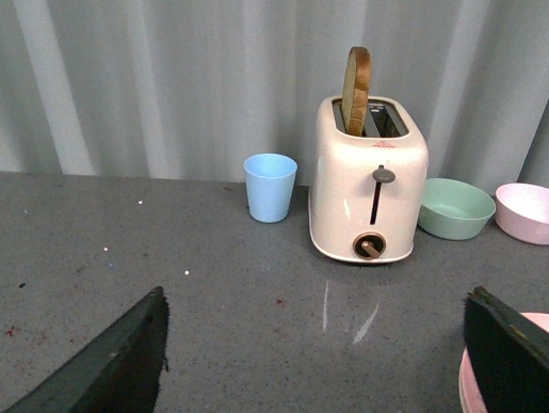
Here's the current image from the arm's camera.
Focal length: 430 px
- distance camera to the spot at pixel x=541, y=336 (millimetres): 79
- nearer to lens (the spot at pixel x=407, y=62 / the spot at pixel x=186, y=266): spot at pixel x=186, y=266
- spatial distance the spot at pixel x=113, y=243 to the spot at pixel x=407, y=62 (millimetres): 516
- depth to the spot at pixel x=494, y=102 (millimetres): 670
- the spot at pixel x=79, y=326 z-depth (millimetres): 457
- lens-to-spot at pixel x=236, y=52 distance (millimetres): 637
